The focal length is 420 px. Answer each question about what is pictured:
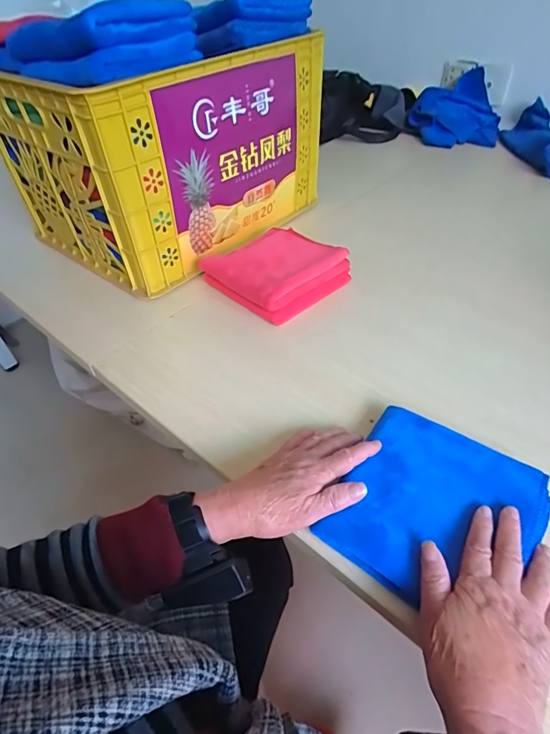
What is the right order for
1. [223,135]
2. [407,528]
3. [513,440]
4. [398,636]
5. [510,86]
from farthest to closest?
[510,86]
[398,636]
[223,135]
[513,440]
[407,528]

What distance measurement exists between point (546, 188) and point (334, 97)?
72.6 centimetres

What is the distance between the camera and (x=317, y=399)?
50.5 centimetres

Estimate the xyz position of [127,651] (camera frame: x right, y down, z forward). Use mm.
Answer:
(-69, 133, 198)

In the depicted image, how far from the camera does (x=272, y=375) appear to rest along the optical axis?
0.538 meters

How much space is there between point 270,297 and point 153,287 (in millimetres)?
219

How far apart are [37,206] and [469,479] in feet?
2.827

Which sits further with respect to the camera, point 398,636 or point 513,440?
point 398,636

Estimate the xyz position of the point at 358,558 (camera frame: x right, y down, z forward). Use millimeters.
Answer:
(70, 161, 356)

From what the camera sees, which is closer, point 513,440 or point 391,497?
point 391,497

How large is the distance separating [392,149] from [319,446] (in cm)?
107.1

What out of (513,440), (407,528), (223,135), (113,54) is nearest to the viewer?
(407,528)

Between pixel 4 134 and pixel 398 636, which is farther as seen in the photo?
pixel 398 636

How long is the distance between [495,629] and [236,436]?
28.8 cm

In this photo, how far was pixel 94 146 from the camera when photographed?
1.779 ft

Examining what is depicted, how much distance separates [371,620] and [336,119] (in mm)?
1432

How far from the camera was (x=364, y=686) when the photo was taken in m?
0.941

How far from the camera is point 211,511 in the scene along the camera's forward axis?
34.7 cm

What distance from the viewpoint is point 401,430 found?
44.1 cm

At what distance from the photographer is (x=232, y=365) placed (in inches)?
22.12

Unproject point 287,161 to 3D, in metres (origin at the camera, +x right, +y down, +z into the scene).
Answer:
(0.024, -0.392, 0.806)

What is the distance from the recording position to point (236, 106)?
0.655m

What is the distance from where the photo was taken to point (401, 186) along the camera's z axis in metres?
0.989
